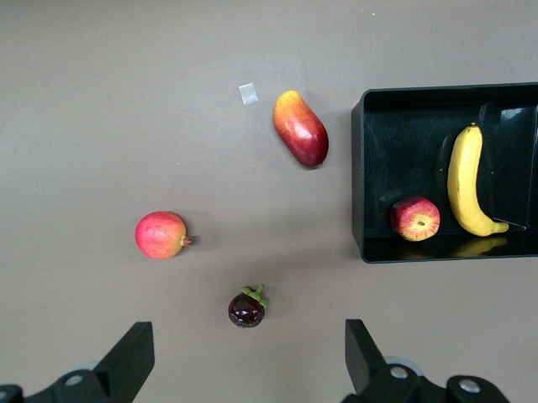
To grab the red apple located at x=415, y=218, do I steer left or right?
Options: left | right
right
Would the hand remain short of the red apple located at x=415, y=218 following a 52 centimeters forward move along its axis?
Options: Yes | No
No
